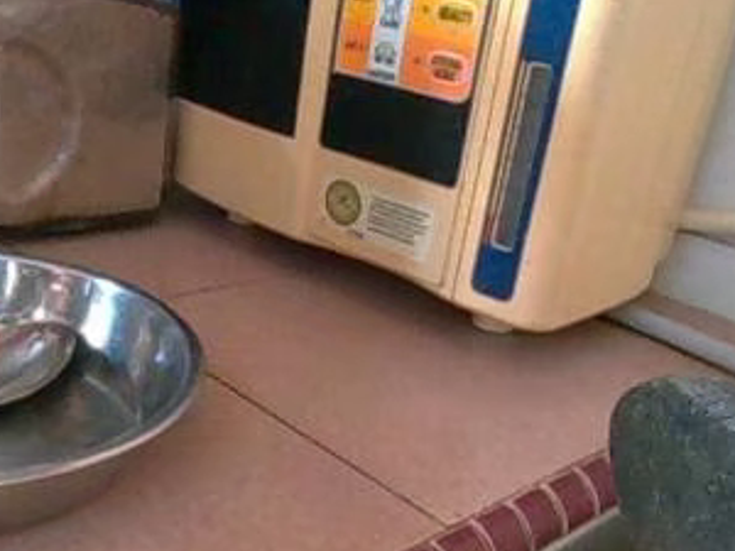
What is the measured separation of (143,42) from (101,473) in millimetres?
259

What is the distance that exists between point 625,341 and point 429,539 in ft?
0.644

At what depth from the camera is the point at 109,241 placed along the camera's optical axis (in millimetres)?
458

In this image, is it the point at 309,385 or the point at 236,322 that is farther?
the point at 236,322

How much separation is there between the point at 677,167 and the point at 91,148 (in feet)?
0.826

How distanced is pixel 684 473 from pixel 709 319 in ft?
1.372

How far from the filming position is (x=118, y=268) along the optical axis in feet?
1.409

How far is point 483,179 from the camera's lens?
1.238 ft

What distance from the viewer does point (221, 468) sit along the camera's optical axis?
292 mm

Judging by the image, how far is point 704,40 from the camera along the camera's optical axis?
1.295ft

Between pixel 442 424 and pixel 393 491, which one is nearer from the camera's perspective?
pixel 393 491

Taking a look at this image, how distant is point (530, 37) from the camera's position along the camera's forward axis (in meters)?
0.358

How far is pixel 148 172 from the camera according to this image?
47.0 cm

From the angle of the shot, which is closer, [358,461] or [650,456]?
[650,456]

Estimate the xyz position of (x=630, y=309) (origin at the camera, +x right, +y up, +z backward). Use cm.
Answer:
(11.6, -1.6, -45.5)

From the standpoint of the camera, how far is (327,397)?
349mm

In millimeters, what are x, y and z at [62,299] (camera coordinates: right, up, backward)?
(-104, -8, -326)
